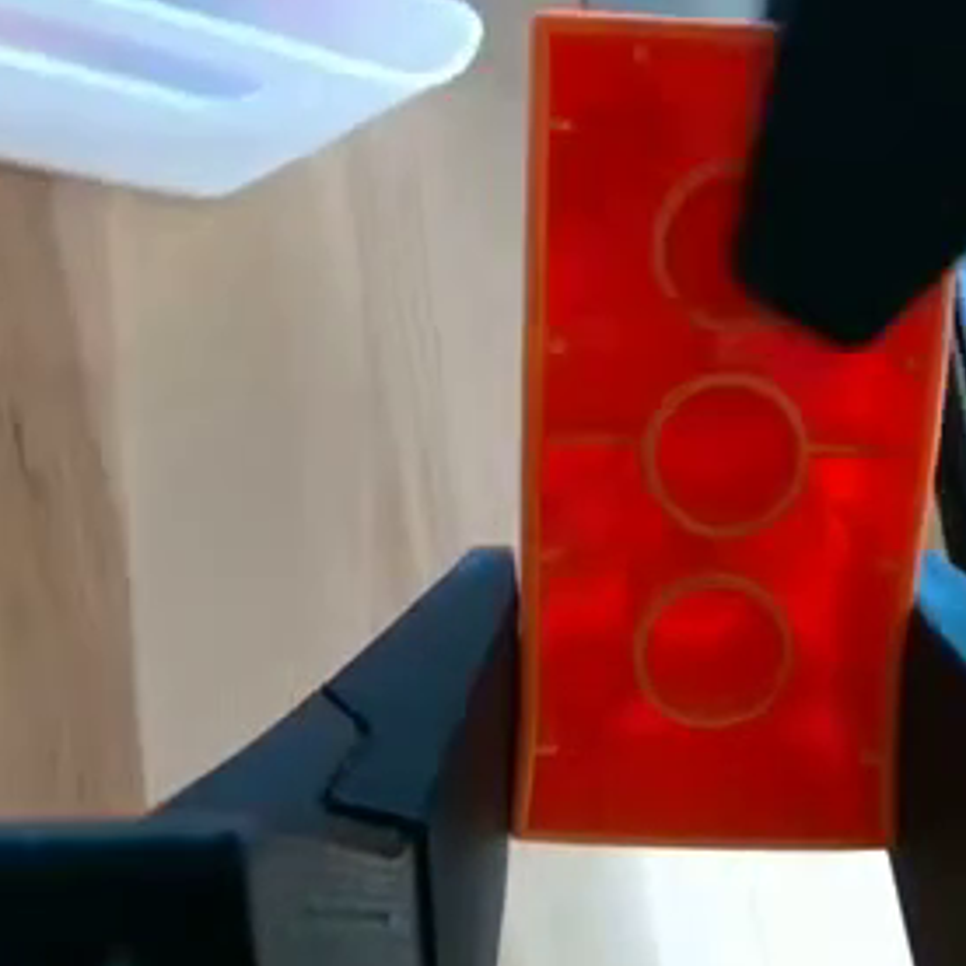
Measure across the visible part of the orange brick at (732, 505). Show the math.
True size: about 6.2 cm
Opposite edges: (725, 844), (744, 25)
Size in the image = sqrt((744 - 725)^2 + (844 - 25)^2) = 819 px
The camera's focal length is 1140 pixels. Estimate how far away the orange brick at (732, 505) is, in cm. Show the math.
Distance from the camera = focal length * true size / size in the image = 1140 * 6.2 / 819 = 8.6 cm
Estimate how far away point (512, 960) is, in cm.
27.4
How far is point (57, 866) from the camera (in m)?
0.04
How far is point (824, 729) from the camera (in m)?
0.09
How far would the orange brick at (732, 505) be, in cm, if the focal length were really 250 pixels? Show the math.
Distance from the camera = focal length * true size / size in the image = 250 * 6.2 / 819 = 1.9 cm
